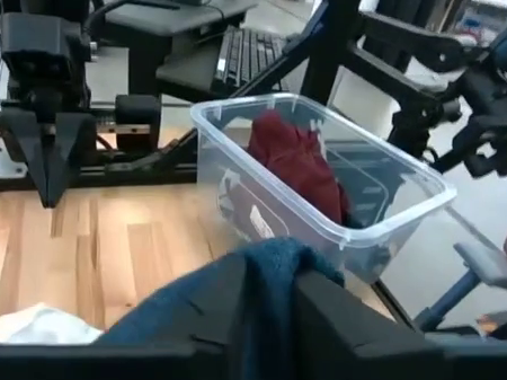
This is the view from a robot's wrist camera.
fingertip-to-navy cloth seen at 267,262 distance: 2.1 centimetres
